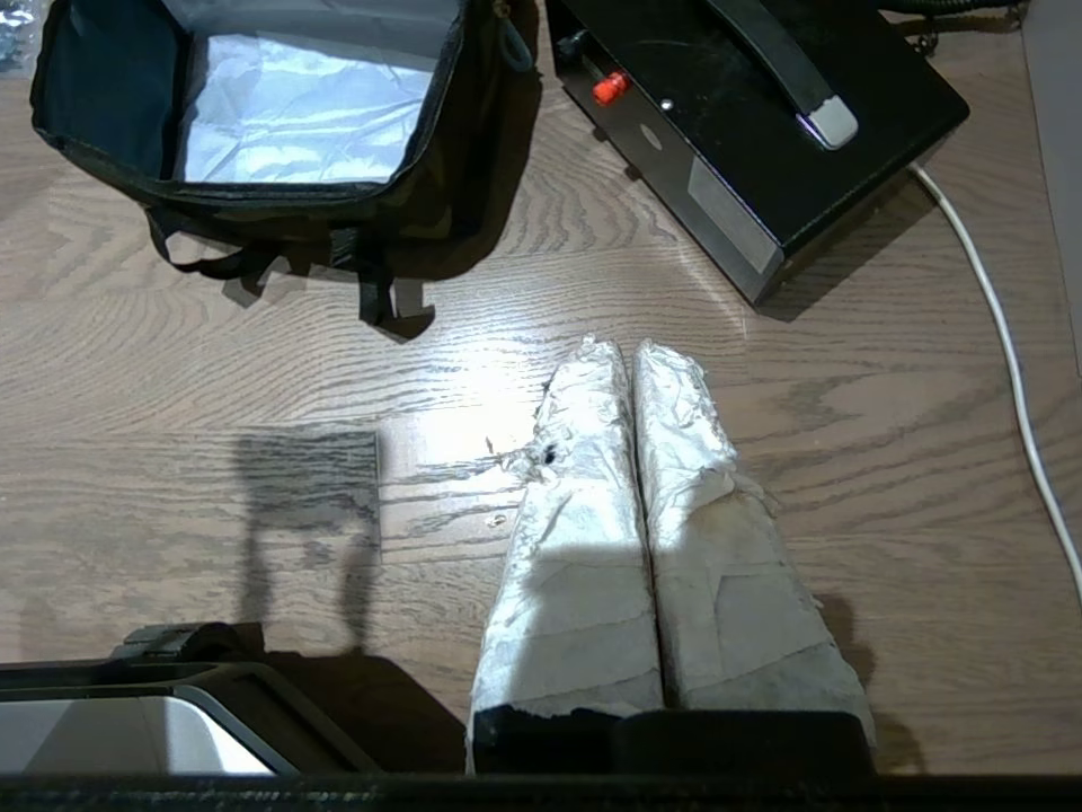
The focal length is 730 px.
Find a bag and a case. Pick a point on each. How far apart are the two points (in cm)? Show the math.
Bag: at (425, 214), depth ≈ 56.7 cm
Case: at (709, 123), depth ≈ 50.1 cm
Offset in the image plane ≈ 21.4 cm
Depth offset = 56.7 − 50.1 = 6.6 cm
Distance = √(offset in the image plane² + depth offset²) = √(21.4² + 6.6²) = 22.4 cm
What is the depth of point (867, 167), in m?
0.485
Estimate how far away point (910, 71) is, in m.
0.492
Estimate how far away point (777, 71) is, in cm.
48.4
